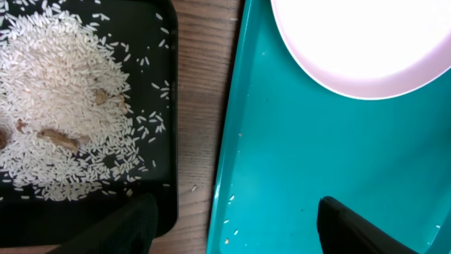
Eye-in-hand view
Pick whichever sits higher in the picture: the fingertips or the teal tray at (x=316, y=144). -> The teal tray at (x=316, y=144)
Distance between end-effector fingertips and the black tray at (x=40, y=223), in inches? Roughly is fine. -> 8in
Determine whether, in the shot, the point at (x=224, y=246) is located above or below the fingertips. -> Below
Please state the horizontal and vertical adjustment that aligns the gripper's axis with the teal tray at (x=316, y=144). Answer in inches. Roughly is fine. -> Right: 3in / down: 2in
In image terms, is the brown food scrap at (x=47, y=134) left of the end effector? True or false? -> True
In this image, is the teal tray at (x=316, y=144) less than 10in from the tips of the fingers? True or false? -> True
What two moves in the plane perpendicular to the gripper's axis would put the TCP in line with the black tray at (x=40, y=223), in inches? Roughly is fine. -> Left: 6in / down: 4in
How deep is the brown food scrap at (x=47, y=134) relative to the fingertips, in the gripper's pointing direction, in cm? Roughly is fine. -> 9cm
